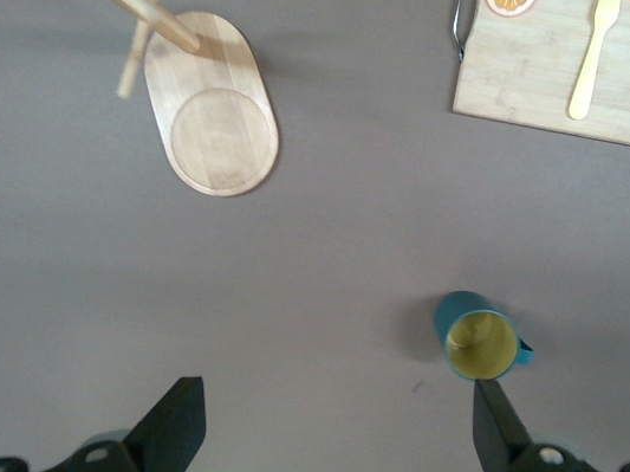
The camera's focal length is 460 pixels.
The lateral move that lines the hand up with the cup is 15 centimeters right.
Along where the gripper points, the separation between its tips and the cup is 39 centimeters.
